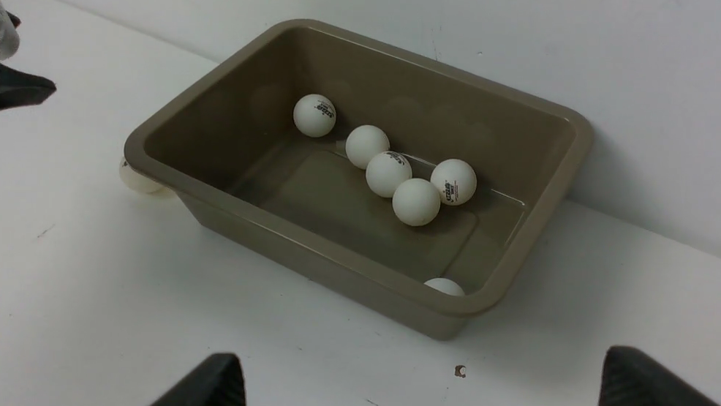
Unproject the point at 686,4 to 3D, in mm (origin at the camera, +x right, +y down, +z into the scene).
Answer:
(216, -132, 435)

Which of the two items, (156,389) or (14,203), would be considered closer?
(156,389)

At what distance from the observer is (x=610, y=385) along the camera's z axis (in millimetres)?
109

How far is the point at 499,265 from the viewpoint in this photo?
420mm

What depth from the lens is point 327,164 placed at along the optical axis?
627 mm

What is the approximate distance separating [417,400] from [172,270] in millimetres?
228

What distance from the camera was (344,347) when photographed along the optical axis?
0.489m

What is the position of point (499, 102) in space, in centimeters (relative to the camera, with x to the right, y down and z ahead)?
(11.4, -8.2, 53.9)

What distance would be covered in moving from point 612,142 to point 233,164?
1.077 feet

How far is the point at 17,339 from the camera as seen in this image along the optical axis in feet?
1.670

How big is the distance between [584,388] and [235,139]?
35.8cm

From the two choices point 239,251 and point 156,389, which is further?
point 239,251

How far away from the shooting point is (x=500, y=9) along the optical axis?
0.520 meters

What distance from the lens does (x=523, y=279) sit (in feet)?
1.728

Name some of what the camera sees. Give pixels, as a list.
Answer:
- sixth ball (444, 286)

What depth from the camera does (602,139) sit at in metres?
0.535

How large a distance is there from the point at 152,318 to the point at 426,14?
33.1 centimetres
